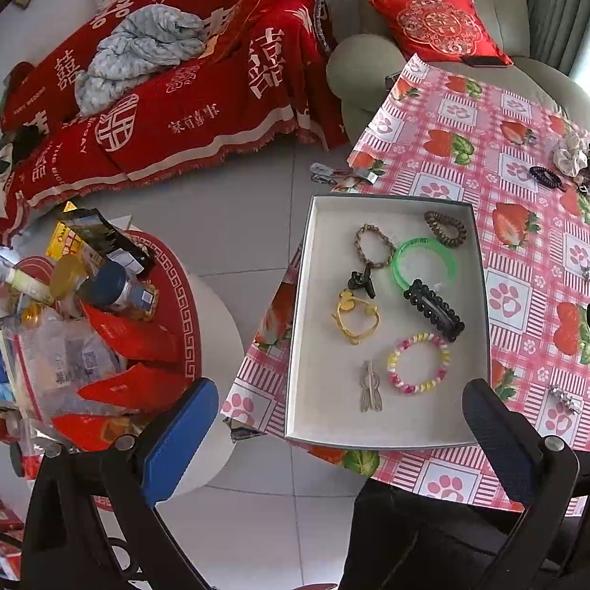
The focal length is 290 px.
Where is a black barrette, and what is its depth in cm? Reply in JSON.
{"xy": [425, 299], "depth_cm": 31.9}
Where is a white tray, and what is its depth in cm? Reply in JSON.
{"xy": [324, 414], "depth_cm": 29.9}
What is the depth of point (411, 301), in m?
0.319
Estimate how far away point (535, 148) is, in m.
0.421
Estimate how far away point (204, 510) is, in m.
0.771
